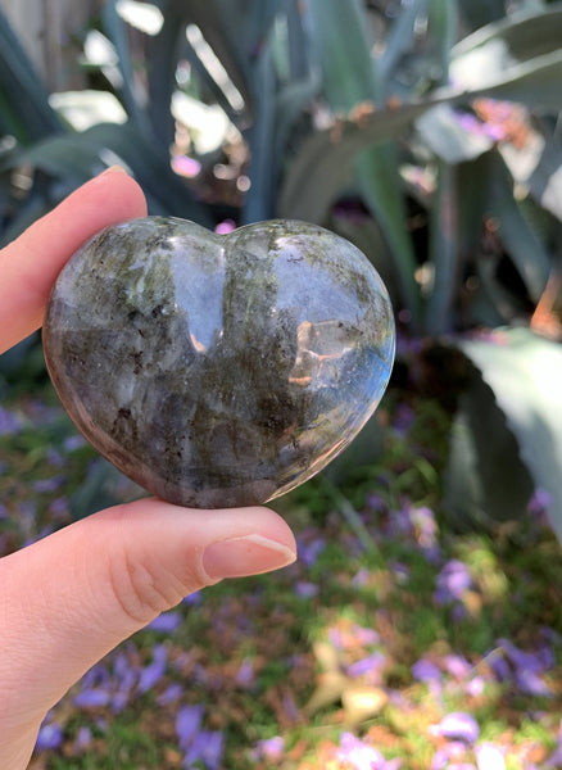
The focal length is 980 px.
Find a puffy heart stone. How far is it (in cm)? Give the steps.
Position in the image: (218, 353)
Endpoints: (44, 345), (390, 358)
Size in the image = sqrt((390 - 44)**2 + (358 - 345)**2) = 346 px
Physical size ~ 5.9 cm
Distance = focal length * physical size / size in the image = 980 * 5.9 / 346 = 16.7 cm
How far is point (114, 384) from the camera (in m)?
0.166
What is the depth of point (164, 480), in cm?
17.0
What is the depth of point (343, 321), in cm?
16.6
